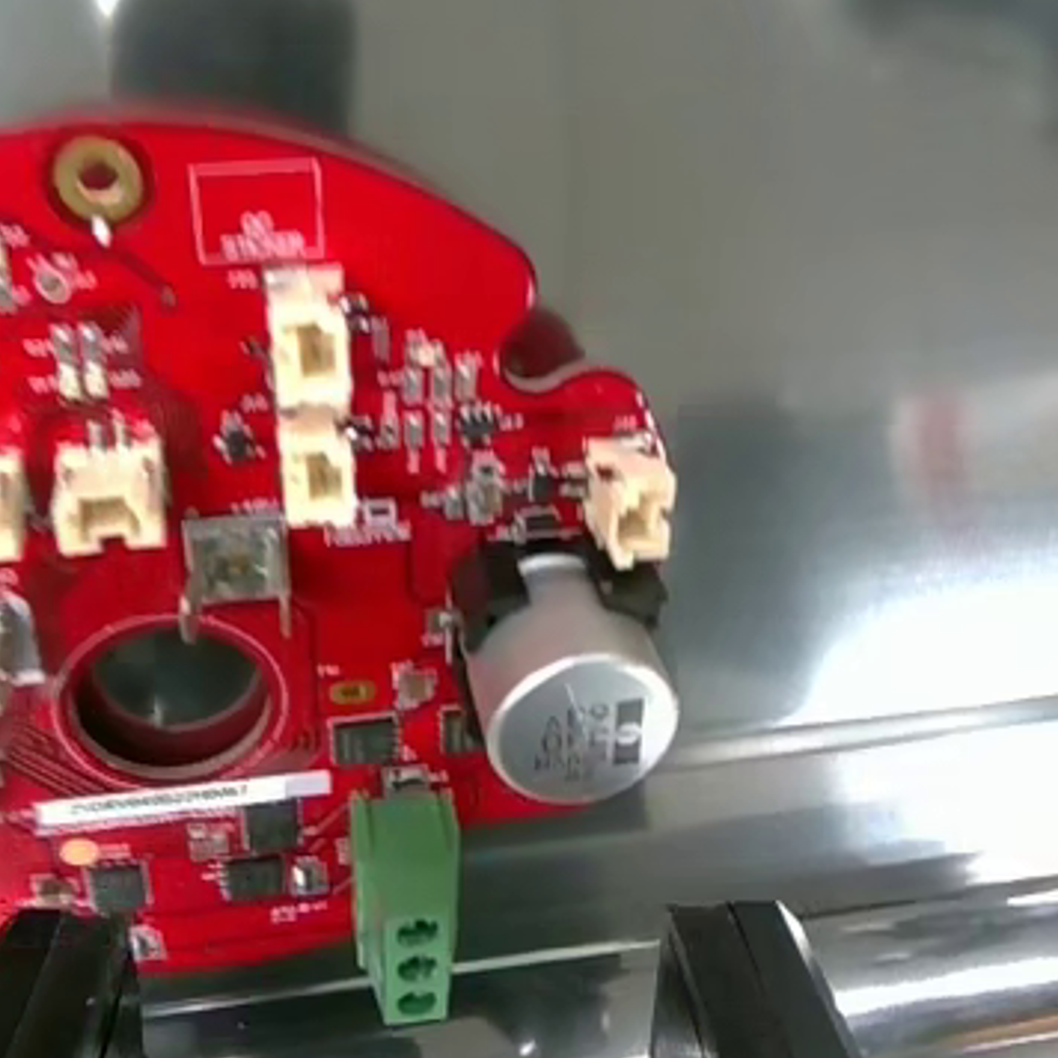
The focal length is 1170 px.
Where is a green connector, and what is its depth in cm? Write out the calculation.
Position in the image: (402, 863)
Edge pixels: (405, 792), (405, 1023)
Apparent size = 1023 − 792 = 231 px
Real size ≈ 2.3 cm
Distance = focal length × real size ÷ apparent size = 1170 × 2.3 ÷ 231 = 11.6 cm
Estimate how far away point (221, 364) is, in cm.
9.3
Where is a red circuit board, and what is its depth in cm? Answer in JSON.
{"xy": [456, 396], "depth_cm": 9.7}
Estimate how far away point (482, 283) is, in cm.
9.3
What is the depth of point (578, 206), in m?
0.108
